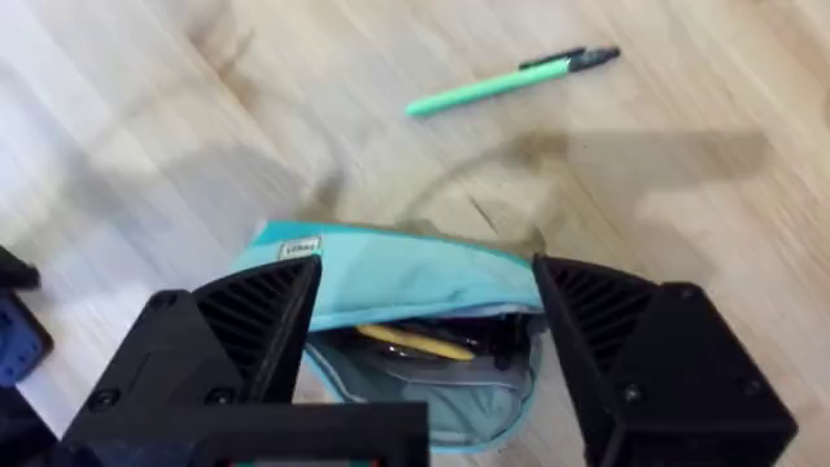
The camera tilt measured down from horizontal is 75°.
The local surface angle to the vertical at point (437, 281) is 36°.
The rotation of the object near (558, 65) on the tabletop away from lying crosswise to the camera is 15°.
